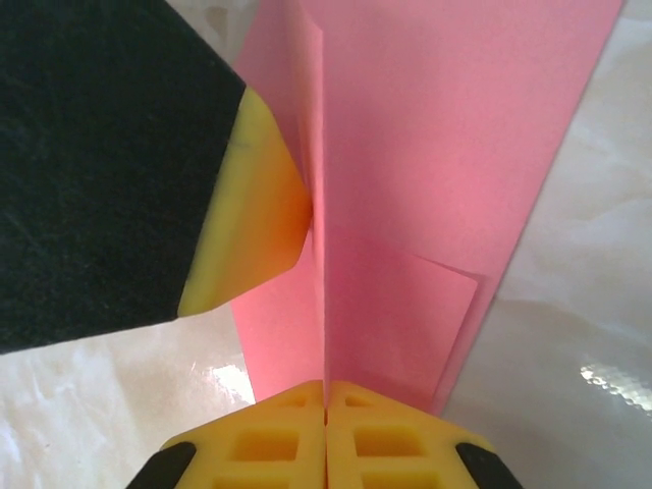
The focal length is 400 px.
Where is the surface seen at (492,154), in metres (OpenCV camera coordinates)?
(0.039, -0.022, 0.094)

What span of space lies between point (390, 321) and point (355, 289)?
1.2 centimetres

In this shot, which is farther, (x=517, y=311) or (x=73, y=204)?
(x=517, y=311)

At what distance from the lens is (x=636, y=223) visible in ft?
0.265

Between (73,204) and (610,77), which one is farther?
(610,77)

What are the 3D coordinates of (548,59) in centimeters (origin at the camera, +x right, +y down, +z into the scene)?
(5.1, -4.3, 9.1)

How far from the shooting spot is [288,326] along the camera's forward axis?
0.353 feet

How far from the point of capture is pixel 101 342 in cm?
13.3

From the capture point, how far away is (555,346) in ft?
0.274

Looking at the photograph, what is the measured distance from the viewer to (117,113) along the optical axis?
4.0cm

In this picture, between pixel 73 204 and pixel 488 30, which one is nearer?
pixel 73 204

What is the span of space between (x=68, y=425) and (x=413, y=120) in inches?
5.77

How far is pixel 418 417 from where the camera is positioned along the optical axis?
2.82 inches

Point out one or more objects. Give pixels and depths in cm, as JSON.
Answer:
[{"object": "paper", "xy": [428, 153], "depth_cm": 9.9}]

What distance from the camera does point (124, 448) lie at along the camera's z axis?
0.124m

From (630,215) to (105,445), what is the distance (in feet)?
0.516

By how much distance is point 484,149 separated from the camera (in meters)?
0.094

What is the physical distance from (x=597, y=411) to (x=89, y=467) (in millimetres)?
145
